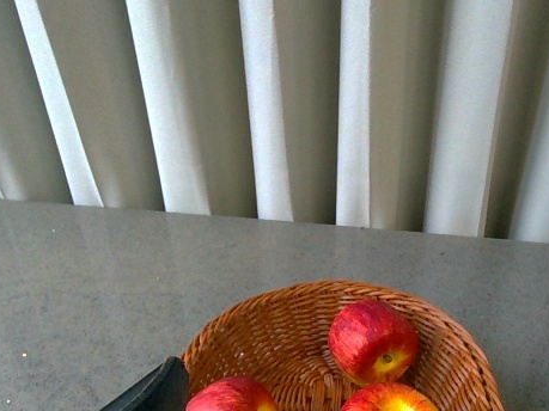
Query: Check the distance from my fingertips to the wicker basket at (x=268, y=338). In cm, please. No need to be exact.
Result: 34
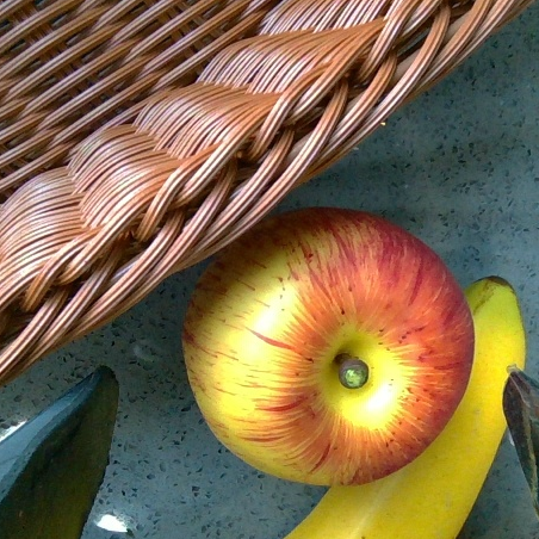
Query: Check the distance from my fingertips to the wicker basket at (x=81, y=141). In cm, please. No need to be exact.
Result: 9
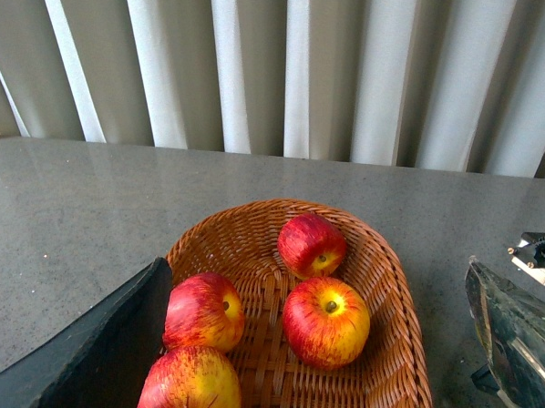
Query: Check the distance from my fingertips to the wicker basket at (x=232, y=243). In cm, please. No need to be exact.
Result: 34
